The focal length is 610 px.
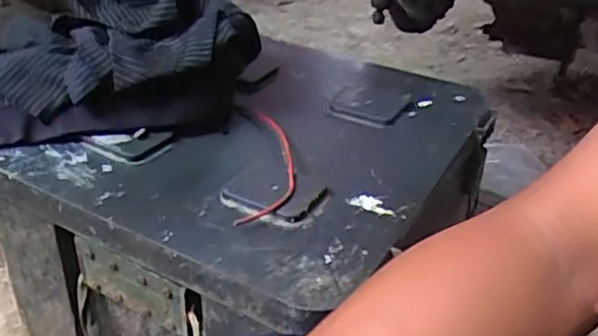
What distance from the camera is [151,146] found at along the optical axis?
0.52 m

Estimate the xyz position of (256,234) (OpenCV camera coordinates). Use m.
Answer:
(-0.030, 0.047, 0.433)

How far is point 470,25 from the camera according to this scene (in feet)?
5.56

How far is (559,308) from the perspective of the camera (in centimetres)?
29.4

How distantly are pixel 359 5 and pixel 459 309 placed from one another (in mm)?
1456

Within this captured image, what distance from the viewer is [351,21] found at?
157.0cm

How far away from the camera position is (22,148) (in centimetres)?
50.2

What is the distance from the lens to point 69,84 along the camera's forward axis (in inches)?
20.04

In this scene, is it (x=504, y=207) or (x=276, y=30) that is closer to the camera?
(x=504, y=207)

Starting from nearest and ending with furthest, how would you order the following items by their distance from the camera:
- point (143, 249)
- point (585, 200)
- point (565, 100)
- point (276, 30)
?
point (585, 200), point (143, 249), point (565, 100), point (276, 30)

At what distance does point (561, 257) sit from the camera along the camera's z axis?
0.29 meters

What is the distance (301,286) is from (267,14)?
4.371 feet

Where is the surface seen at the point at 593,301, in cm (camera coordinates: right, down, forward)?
(14.3, 6.5, 29.6)

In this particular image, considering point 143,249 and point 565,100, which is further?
point 565,100

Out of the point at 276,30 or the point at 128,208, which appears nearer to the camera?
the point at 128,208

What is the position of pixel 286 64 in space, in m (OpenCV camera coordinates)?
(-0.014, -0.113, 0.669)

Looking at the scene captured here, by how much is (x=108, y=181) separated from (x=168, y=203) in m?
0.06

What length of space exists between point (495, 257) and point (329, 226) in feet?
0.56

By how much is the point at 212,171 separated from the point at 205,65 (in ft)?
0.31

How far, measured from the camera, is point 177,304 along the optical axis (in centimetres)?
45.7

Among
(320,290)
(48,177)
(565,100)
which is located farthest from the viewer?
(565,100)

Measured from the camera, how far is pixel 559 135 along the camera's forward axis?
1.14 metres

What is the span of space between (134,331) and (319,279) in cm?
22.4
